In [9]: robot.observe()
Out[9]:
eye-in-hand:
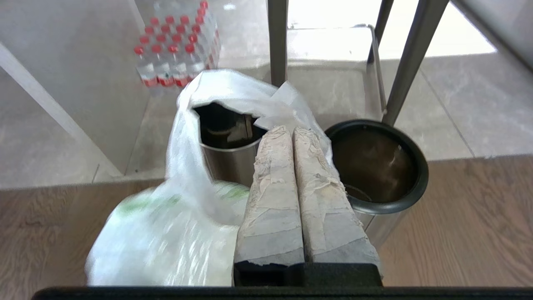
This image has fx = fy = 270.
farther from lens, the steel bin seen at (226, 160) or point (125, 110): Point (125, 110).
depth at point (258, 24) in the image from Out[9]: 1.389m.
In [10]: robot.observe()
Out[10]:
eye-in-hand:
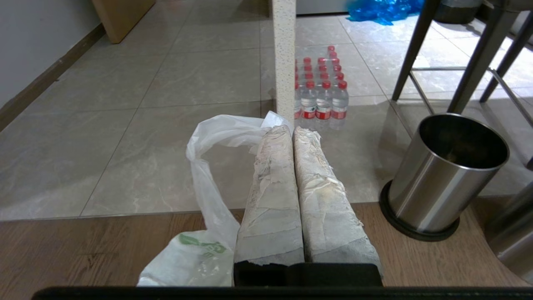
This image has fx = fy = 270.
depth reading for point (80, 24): 1.837m.
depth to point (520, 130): 1.088m.
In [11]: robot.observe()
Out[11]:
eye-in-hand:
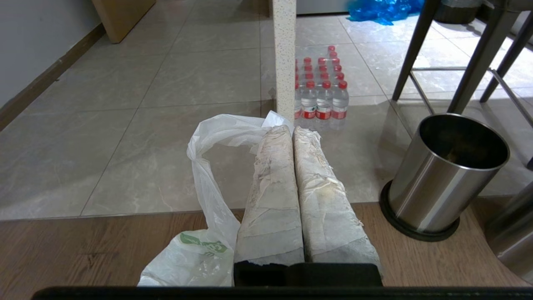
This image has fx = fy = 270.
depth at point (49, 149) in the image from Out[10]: 1.141m.
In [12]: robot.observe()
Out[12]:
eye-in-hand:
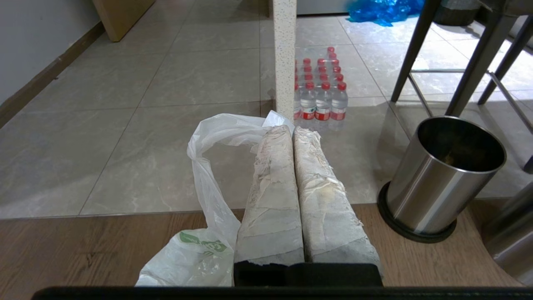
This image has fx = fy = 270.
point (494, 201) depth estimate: 0.873m.
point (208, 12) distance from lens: 2.312m.
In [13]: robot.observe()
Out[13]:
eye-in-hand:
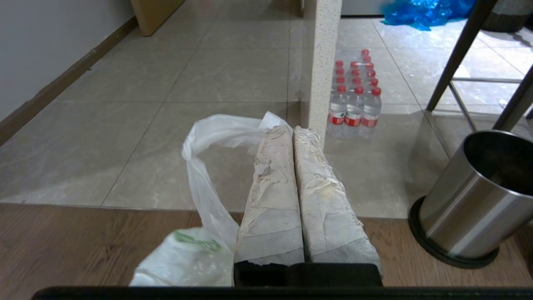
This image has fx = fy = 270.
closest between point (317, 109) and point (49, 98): Point (317, 109).
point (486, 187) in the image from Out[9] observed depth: 0.795m.
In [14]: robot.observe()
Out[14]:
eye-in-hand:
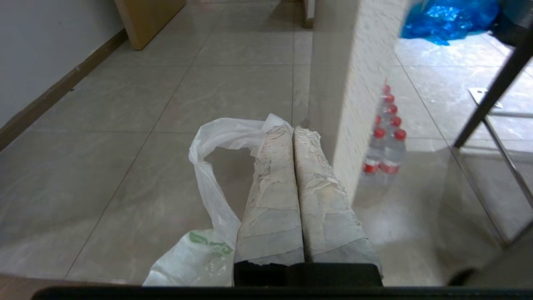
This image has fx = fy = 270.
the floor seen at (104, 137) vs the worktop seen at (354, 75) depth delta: 0.880m.
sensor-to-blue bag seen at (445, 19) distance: 1.681m.
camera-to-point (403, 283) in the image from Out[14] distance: 0.678m.
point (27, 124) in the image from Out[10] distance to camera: 1.279m.
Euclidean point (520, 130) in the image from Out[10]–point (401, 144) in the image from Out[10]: 0.510m.
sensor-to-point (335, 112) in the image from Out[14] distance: 0.355m.
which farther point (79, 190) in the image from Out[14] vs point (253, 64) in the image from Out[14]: Point (253, 64) in the image from Out[14].
